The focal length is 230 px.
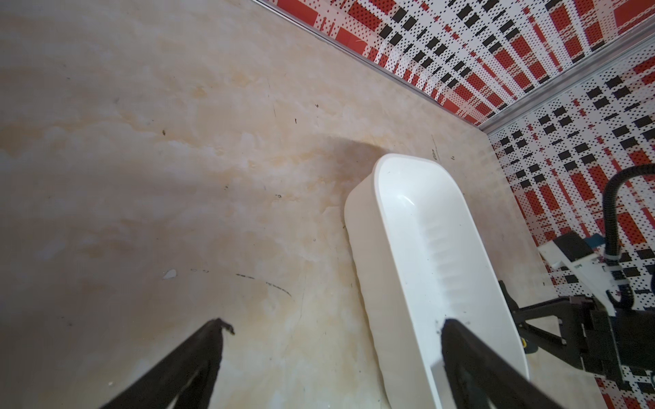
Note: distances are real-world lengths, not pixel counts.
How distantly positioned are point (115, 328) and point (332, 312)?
0.156 m

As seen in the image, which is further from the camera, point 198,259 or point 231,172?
point 231,172

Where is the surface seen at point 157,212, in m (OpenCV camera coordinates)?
(-0.128, 0.007, 0.170)

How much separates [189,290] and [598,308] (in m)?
0.416

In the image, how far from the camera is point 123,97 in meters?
0.188

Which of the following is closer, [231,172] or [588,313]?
[231,172]

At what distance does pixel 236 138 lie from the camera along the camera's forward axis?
9.14 inches

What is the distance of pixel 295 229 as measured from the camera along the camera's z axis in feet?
0.749

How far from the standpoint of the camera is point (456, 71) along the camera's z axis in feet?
1.829

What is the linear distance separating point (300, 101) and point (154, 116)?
169 millimetres

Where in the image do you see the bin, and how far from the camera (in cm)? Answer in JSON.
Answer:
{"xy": [368, 248], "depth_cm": 22.1}

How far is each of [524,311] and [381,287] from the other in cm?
24.4

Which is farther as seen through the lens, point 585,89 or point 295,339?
point 585,89

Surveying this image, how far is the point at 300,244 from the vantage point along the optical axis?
22.5 centimetres

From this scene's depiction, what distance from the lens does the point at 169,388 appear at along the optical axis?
0.216ft

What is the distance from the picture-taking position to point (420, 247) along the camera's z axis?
0.315m

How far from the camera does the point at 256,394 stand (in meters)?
0.160

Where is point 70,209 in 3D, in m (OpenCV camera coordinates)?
(-0.164, 0.005, 0.145)
